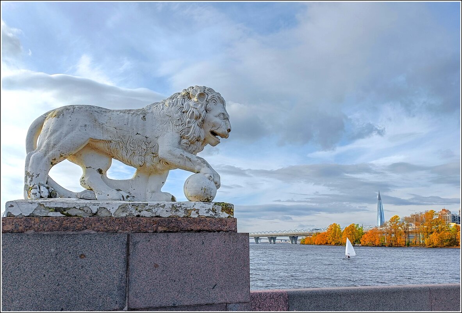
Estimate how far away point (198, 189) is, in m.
3.902
